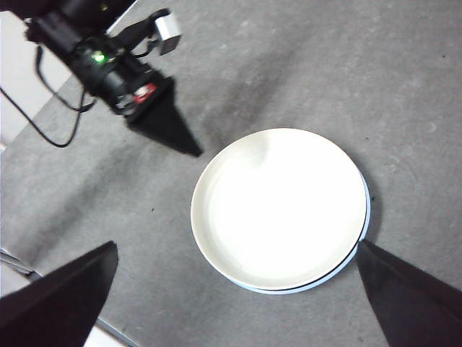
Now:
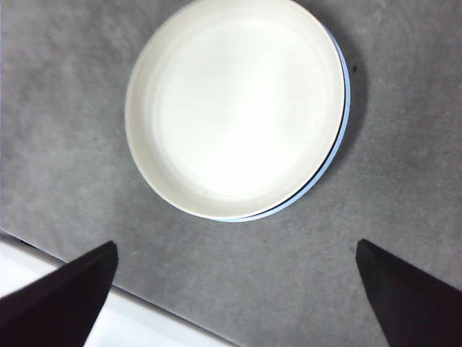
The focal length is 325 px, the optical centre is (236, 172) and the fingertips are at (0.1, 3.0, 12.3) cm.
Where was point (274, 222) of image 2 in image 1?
[295, 305]
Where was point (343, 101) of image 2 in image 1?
[364, 214]
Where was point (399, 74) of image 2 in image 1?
[406, 209]
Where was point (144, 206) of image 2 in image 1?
[181, 271]
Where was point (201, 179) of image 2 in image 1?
[239, 256]
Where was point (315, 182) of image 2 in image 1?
[335, 274]
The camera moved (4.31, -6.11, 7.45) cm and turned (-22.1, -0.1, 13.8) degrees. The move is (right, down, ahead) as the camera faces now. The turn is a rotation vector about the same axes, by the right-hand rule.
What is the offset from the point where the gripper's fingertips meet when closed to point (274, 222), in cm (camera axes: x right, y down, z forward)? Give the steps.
In image 1: (295, 305)
Lens distortion: small
Corrected for the turn = (295, 305) rotated by (22.1, 0.1, -13.8) degrees = (305, 158)
Disparity in y = 158 - 222 = -64 px
Pixels from centre = 158 - 172 = -14 px
Depth = (focal length * move down - pixels from centre * move ahead) / disparity = (325 * (-6.11) - (-14) * 7.45) / (-64) = (-1985.75 - (-104.3)) / (-64) = -1881.45 / (-64) = 29.4 cm
Right of the camera = (x - centre x) * depth / focal length = (274 - 236) * 29.4 / 325 = 3.4 cm
Down from the camera = (y - centre y) * depth / focal length = (222 - 172) * 29.4 / 325 = 4.5 cm
From the fingertips = (right, down, depth) - fingertips = (3.4, 4.5, 29.4) - (0.1, 3.0, 12.3) = (3.3, 1.5, 17.1) cm
Would the fingertips close on that exact spot? no
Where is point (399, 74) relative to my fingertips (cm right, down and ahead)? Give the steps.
In image 1: (406, 209)
Lens distortion: small
Corrected for the turn = (406, 209) rotated by (22.1, 0.1, -13.8) degrees = (405, 37)
Disparity in y = 37 - 74 = -37 px
Pixels from centre = 37 - 172 = -135 px
Depth = (focal length * move down - pixels from centre * move ahead) / disparity = (325 * (-6.11) - (-135) * 7.45) / (-37) = (-1985.75 - (-1005.75)) / (-37) = -980 / (-37) = 26.5 cm
Right of the camera = (x - centre x) * depth / focal length = (399 - 236) * 26.5 / 325 = 13.3 cm
Down from the camera = (y - centre y) * depth / focal length = (74 - 172) * 26.5 / 325 = -8.0 cm
From the fingertips = (right, down, depth) - fingertips = (13.3, -8.0, 26.5) - (0.1, 3.0, 12.3) = (13.2, -11.0, 14.2) cm
Would the fingertips close on that exact spot? no
